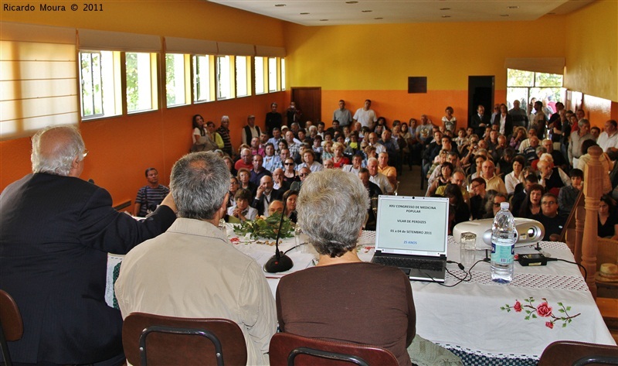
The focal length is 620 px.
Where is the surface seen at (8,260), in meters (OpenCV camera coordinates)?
(-1.01, 0.26, 2.08)

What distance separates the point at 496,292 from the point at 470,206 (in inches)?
145

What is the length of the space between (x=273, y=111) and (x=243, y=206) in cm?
916

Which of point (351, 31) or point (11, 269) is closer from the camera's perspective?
point (11, 269)

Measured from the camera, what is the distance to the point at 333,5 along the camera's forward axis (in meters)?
10.1

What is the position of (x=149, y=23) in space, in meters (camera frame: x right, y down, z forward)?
(-2.37, -2.36, 9.17)

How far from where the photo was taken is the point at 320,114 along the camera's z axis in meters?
16.2

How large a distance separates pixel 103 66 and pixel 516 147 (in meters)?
6.71

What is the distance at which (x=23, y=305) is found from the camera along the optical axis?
209cm

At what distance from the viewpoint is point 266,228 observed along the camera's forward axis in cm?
311

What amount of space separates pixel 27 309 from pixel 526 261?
1943 millimetres

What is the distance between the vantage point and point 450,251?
2838 mm

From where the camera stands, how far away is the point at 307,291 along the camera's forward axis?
1674 mm

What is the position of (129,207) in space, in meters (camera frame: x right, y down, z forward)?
(-2.48, 0.34, 8.53)

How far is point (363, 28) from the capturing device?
15.4 m

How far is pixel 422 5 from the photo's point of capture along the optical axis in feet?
33.1

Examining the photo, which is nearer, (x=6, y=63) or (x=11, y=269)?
(x=11, y=269)

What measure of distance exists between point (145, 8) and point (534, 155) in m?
5.92

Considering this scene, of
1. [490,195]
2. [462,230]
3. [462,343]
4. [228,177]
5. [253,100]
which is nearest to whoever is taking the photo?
[228,177]

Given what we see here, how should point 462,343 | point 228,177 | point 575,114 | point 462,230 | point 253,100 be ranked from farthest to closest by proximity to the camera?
point 253,100, point 575,114, point 462,230, point 462,343, point 228,177

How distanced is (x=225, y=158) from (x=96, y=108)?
179 centimetres

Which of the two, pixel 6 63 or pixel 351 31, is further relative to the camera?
pixel 351 31

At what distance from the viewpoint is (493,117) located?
13.7 m
